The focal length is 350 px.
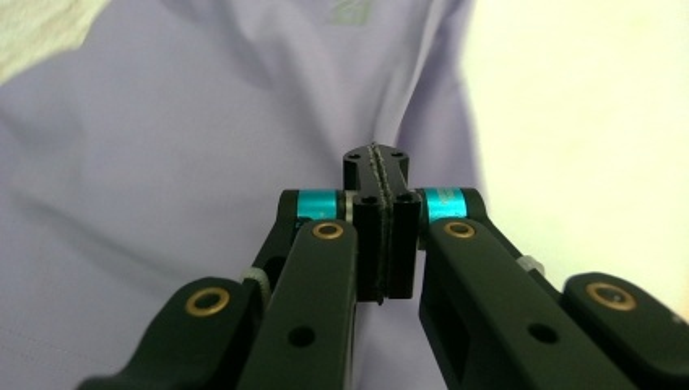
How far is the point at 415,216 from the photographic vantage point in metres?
0.088

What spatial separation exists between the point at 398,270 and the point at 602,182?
0.186 metres

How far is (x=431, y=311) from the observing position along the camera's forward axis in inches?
3.08

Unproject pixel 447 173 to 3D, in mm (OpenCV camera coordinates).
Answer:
(63, -13, 215)

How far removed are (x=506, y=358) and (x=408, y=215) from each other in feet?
0.143

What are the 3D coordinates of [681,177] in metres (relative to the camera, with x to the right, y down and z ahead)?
(0.199, -0.010, 0.207)

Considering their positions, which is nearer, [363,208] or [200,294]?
[200,294]

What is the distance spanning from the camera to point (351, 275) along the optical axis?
0.063 meters

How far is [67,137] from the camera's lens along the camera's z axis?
0.682 feet

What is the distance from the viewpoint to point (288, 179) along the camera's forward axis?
214mm

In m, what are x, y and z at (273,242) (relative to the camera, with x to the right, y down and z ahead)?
(-0.016, 0.011, 0.082)

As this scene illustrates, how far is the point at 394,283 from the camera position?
0.321 ft

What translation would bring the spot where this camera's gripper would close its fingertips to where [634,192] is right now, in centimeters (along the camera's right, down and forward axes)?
(16.5, -0.8, 9.8)

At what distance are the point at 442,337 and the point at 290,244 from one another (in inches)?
1.53

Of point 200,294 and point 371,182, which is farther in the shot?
point 371,182

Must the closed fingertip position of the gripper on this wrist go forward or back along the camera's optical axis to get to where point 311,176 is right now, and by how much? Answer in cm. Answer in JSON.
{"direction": "forward", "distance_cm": 10.2}

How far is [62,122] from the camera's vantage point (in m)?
0.208

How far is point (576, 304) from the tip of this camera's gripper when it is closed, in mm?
63

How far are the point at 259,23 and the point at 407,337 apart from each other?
7.93 inches

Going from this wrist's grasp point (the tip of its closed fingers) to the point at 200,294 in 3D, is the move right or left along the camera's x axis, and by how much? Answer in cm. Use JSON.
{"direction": "left", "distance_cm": 3.3}

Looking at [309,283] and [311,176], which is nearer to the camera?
[309,283]

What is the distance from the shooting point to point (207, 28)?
223 mm

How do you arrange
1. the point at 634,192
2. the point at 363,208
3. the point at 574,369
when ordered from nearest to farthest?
the point at 574,369 < the point at 363,208 < the point at 634,192

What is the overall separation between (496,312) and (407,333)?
0.476 feet

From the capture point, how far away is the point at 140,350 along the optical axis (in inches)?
1.93

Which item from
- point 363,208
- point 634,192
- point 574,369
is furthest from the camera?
point 634,192
